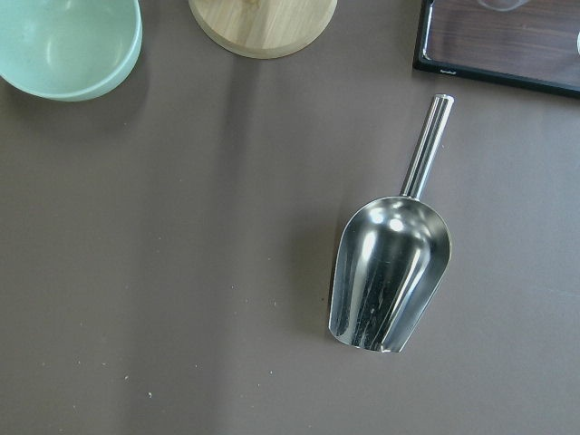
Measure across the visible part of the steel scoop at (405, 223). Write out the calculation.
Physical span ≈ 8.0 cm
Edges: (365, 205), (450, 243)
Apparent span = sqrt((450 - 365)^2 + (243 - 205)^2) = 93 px
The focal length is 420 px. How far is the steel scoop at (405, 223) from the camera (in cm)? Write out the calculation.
Distance = focal length * physical span / apparent span = 420 * 8.0 / 93 = 36.1 cm
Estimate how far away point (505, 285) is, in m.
0.408
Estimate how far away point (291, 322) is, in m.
0.398
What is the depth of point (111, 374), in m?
0.388
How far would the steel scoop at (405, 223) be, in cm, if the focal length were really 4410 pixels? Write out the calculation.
Distance = focal length * physical span / apparent span = 4410 * 8.0 / 93 = 379.4 cm
